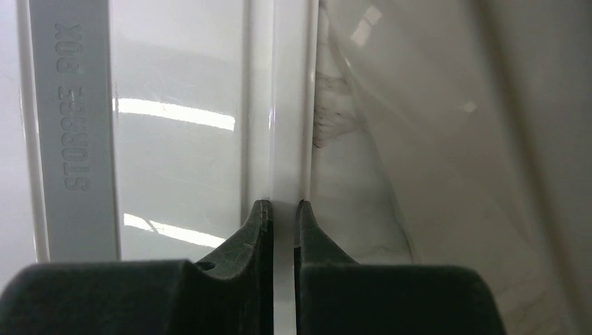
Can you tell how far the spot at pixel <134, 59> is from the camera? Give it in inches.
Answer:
About 5.6 inches.
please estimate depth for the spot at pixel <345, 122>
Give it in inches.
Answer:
Roughly 6.3 inches from the viewpoint.
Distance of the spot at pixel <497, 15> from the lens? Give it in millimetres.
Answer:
Roughly 148 millimetres from the viewpoint.
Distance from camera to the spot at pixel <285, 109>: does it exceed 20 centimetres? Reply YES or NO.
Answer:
NO
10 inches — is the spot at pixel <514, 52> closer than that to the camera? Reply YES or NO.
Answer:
YES
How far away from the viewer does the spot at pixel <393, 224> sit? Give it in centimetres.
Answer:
I'd say 16.9 centimetres.
